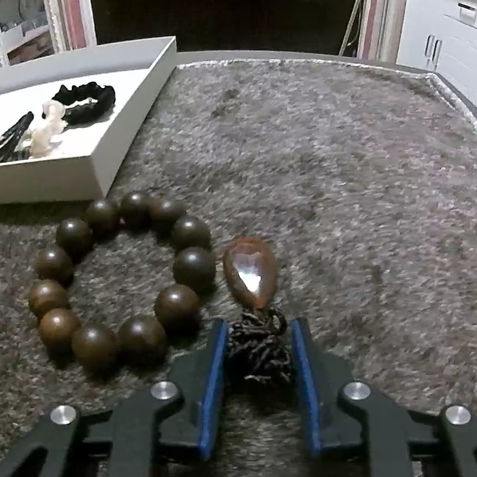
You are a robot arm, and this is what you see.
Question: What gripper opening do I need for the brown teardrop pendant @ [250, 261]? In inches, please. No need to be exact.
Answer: 1 in wide.

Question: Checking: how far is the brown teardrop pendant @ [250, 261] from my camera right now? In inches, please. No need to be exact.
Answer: Estimated at 6 in.

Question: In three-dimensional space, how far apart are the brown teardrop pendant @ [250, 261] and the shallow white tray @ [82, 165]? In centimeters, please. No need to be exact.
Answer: ~11 cm

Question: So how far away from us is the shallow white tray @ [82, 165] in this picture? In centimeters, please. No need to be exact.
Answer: The depth is 16 cm.

